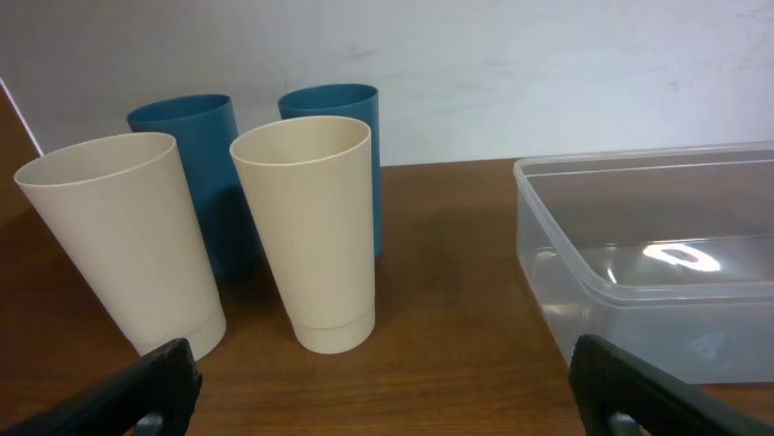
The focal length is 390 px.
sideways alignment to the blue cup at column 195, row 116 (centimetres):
left: 16.1
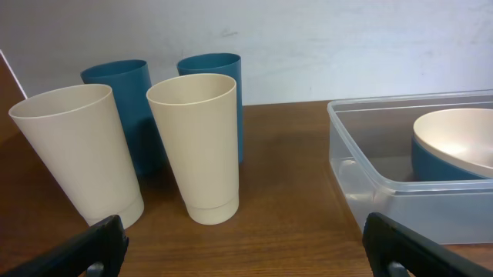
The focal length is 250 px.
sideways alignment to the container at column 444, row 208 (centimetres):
right: 17.9
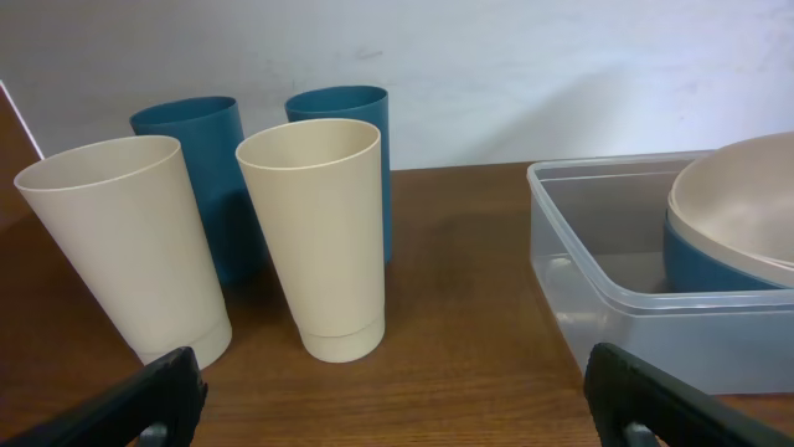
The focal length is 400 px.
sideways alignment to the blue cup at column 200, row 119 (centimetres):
left: 16.1
